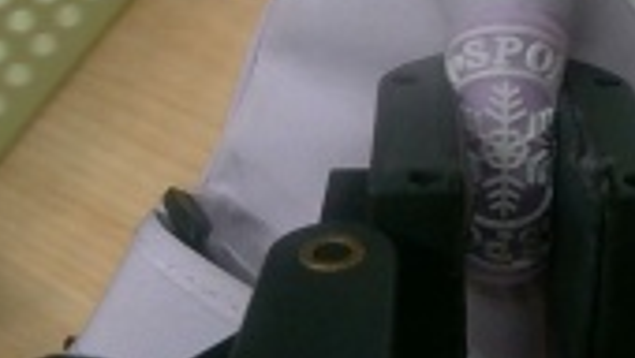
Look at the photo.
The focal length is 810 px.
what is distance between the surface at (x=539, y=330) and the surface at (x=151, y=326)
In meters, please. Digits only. 0.097
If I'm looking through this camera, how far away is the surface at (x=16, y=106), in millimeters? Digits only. 326
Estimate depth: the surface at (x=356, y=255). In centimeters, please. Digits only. 7.2
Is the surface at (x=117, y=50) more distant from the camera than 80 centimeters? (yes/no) no
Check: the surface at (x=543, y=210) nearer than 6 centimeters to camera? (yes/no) no
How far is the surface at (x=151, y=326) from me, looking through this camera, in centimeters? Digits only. 17.2
